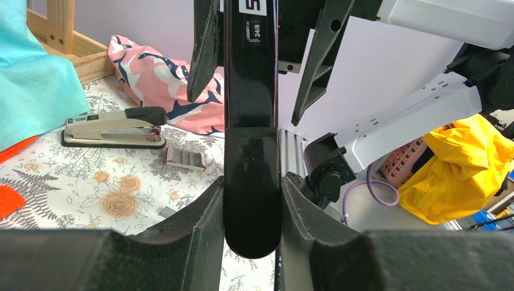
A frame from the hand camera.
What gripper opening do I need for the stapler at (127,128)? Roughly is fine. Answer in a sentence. It measures about 59 millimetres.
